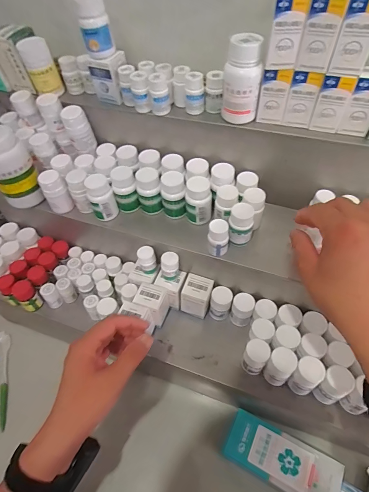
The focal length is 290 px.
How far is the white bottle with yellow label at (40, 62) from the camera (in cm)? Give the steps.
Edge pixels: (30, 36), (58, 96)
Actual span ≈ 9.4 cm
Span in the image = √((58 - 30)² + (96 - 36)²) = 66 px
Distance = focal length × actual span / span in the image = 290 × 9.4 / 66 = 41.3 cm
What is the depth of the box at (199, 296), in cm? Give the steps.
Edge pixels: (202, 276), (189, 315)
Actual span ≈ 6.6 cm
Span in the image = √((202 - 189)² + (315 - 276)²) = 41 px
Distance = focal length × actual span / span in the image = 290 × 6.6 / 41 = 46.7 cm
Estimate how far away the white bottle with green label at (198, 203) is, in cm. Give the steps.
Edge pixels: (198, 176), (198, 225)
Actual span ≈ 7.3 cm
Span in the image = 225 - 176 = 49 px
Distance = focal length × actual span / span in the image = 290 × 7.3 / 49 = 43.2 cm
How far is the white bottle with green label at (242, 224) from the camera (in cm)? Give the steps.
Edge pixels: (241, 202), (240, 246)
Actual span ≈ 6.0 cm
Span in the image = √((241 - 240)² + (246 - 202)²) = 44 px
Distance = focal length × actual span / span in the image = 290 × 6.0 / 44 = 39.5 cm
